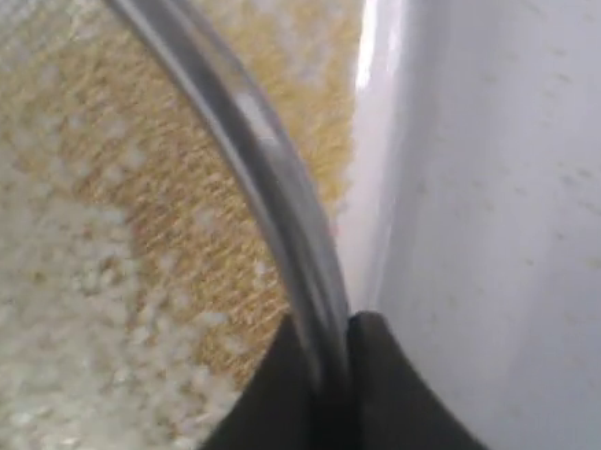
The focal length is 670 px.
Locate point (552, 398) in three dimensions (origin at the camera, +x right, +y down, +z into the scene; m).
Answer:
(0.075, 0.052, 0.202)

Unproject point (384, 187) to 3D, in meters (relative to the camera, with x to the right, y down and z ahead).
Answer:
(0.025, -0.011, 0.202)

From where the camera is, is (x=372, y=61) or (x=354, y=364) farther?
(x=372, y=61)

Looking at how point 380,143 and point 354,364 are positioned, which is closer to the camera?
point 354,364

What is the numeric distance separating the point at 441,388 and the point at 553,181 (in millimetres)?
71

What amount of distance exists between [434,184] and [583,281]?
2.06 inches

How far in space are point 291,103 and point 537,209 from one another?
0.261 feet

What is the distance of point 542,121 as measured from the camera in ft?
0.648

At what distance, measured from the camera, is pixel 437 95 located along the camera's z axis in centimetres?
20.0

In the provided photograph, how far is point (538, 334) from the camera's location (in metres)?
0.202

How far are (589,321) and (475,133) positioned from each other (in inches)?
2.56

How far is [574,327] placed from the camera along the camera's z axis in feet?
0.656

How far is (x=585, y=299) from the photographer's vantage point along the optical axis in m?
0.199

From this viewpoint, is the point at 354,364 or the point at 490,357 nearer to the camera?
the point at 354,364

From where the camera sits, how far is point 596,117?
0.195 metres

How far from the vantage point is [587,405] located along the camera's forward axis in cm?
20.1

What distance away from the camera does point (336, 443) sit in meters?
0.088

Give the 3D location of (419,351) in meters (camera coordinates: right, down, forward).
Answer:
(0.037, 0.039, 0.208)

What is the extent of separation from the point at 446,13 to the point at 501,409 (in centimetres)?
12.0

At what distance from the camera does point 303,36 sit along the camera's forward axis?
20.2 centimetres

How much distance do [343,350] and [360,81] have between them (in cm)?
11.9
